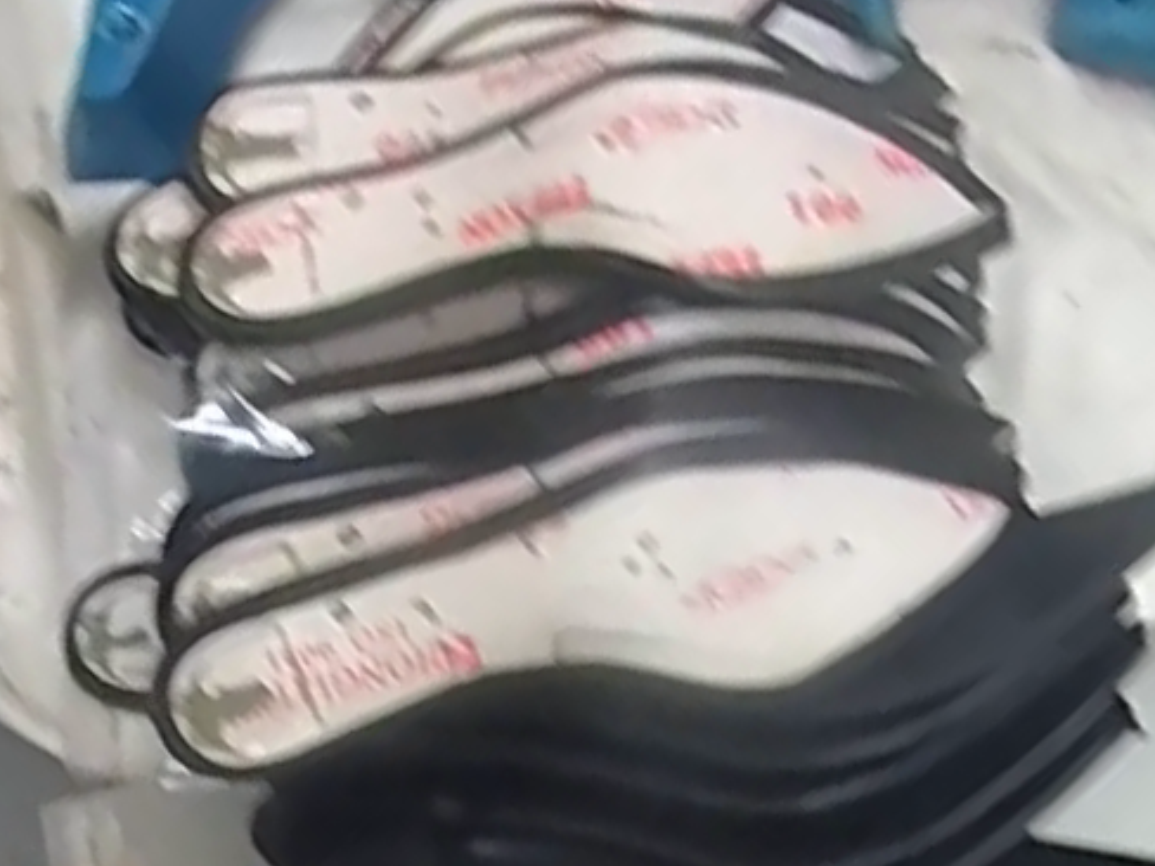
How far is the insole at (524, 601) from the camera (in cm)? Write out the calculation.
Edges: (164, 661), (1003, 525)
Real span ≈ 22.8 cm
Apparent span = √((1003 − 164)² + (661 − 525)²) = 850 px
Focal length ≈ 1480 px
Distance = focal length × real span ÷ apparent span = 1480 × 22.8 ÷ 850 = 39.7 cm
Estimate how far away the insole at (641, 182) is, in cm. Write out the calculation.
Edges: (180, 274), (1004, 204)
Real span ≈ 24.2 cm
Apparent span = √((1004 − 180)² + (274 − 204)²) = 827 px
Distance = focal length × real span ÷ apparent span = 1480 × 24.2 ÷ 827 = 43.3 cm
